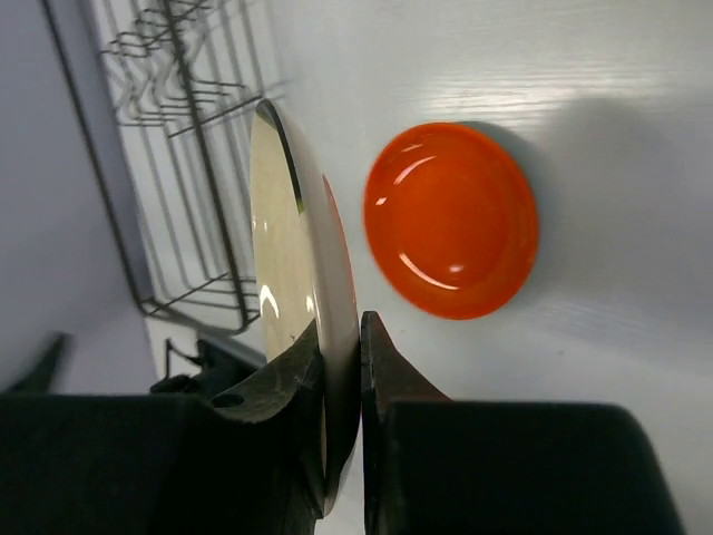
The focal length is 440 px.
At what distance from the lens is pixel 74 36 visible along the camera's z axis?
670 millimetres

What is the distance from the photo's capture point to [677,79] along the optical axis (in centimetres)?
23.1

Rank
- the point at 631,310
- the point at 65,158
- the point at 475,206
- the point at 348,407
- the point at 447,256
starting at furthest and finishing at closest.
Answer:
the point at 65,158, the point at 447,256, the point at 475,206, the point at 631,310, the point at 348,407

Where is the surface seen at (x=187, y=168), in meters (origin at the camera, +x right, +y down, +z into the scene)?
(-0.243, -0.130, 0.592)

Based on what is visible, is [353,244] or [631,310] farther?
[353,244]

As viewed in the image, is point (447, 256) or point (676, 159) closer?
point (676, 159)

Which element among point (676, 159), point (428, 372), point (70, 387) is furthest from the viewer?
point (70, 387)

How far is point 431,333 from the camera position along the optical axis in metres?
0.39

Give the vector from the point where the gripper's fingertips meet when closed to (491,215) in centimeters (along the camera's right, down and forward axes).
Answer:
(9.7, -5.5, 17.0)

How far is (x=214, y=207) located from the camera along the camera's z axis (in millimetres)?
574

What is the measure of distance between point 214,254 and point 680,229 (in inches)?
20.99

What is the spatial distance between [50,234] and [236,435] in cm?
82.3

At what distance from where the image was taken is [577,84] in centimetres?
26.3

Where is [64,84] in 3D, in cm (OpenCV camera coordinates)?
(-47.0, -28.0, 67.2)

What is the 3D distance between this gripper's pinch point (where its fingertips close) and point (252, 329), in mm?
480

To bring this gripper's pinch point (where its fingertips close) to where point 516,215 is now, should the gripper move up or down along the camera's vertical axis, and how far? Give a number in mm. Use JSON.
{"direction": "up", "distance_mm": 53}

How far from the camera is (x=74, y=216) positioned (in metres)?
0.72

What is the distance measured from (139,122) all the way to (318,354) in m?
0.68

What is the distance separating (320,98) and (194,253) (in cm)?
35.2

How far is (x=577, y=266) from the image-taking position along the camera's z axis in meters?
0.29

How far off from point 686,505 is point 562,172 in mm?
238

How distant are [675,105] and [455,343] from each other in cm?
23.1

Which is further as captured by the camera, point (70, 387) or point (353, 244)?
point (70, 387)

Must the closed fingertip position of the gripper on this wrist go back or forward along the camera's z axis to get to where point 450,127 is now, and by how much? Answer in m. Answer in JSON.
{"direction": "forward", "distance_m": 0.157}

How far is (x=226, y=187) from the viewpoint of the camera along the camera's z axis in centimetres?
54.3

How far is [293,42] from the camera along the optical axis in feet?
1.33

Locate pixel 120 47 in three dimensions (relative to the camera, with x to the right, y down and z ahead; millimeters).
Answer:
(-353, -311, 621)
